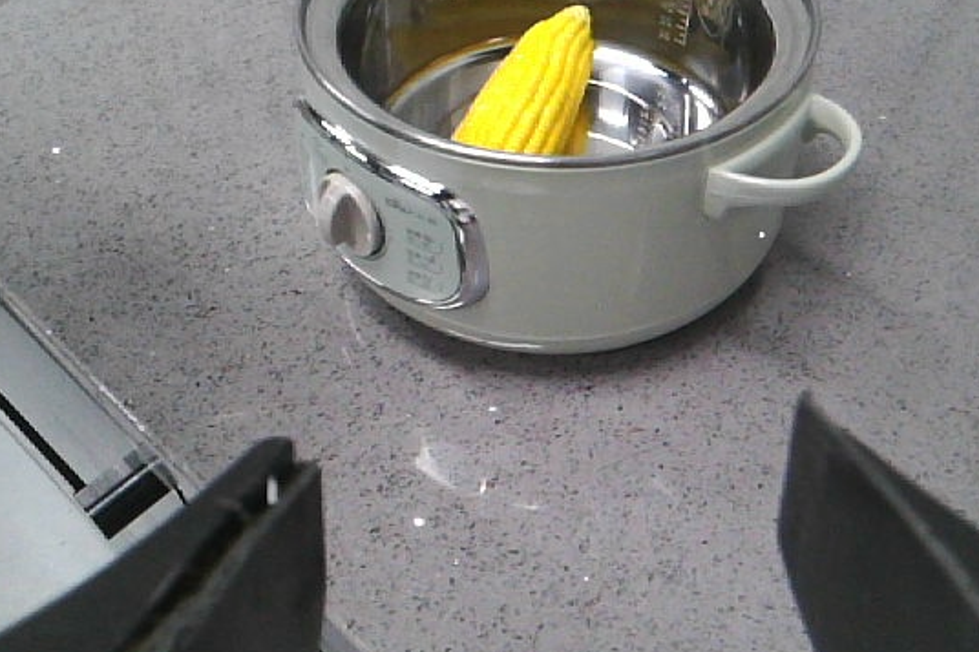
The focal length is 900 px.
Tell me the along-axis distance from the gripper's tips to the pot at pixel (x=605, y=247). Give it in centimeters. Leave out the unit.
24.3
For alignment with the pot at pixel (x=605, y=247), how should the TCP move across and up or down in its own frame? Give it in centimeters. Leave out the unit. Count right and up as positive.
[2.6, -5.6]
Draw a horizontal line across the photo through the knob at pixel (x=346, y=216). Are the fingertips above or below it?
below
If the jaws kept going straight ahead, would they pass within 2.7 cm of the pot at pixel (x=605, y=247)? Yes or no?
no
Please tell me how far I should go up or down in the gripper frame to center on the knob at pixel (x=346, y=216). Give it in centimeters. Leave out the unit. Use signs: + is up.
-5.0
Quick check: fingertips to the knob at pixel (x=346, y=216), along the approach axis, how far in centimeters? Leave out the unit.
26.3
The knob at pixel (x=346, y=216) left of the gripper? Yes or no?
yes
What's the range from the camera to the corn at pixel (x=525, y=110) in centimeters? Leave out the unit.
42.4
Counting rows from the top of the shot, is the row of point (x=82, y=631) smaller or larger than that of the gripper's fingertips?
larger
